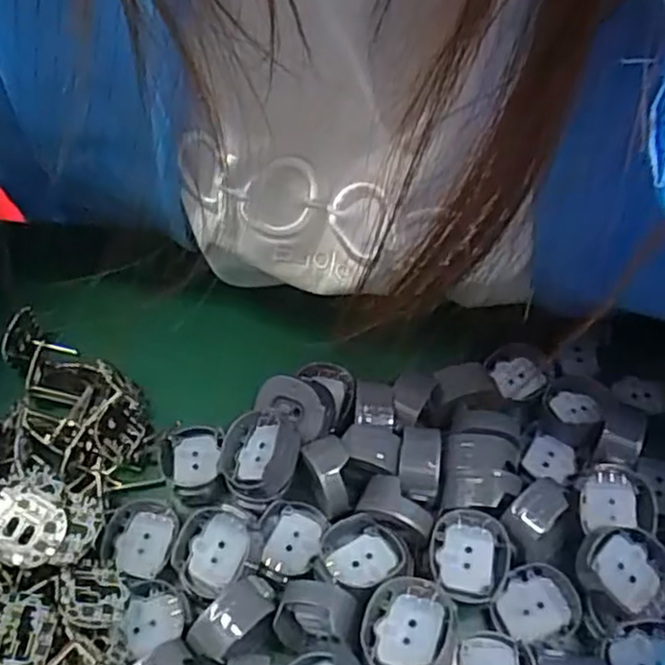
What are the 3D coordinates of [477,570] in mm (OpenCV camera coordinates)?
(47, 76, 219)

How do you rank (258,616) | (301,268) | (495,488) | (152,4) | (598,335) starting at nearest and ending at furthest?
(152,4) < (258,616) < (495,488) < (301,268) < (598,335)

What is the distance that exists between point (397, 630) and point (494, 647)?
3.2cm

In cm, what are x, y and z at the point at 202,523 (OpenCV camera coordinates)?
(-4.3, 6.4, 22.7)

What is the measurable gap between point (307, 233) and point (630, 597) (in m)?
0.160

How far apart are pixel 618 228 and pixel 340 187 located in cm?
8.9

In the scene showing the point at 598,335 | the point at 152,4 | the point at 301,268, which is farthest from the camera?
the point at 598,335

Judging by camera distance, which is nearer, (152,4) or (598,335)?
(152,4)

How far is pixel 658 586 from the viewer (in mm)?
217

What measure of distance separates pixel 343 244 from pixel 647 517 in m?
0.139

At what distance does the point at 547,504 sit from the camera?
0.226 metres

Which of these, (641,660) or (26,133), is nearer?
(641,660)

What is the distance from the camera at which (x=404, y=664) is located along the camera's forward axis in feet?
0.626

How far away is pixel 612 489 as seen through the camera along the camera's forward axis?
0.776 ft

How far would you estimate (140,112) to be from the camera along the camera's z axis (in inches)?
8.69

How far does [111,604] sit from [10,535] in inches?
1.50

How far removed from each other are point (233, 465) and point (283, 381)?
3.6 centimetres

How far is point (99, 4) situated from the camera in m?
0.187

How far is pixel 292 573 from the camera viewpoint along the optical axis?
232 millimetres

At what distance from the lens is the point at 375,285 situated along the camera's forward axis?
0.241m

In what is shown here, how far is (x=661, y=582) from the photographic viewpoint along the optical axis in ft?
0.713

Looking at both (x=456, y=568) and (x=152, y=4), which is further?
(x=456, y=568)

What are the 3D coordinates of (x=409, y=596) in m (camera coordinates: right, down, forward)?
(0.023, 0.079, 0.204)
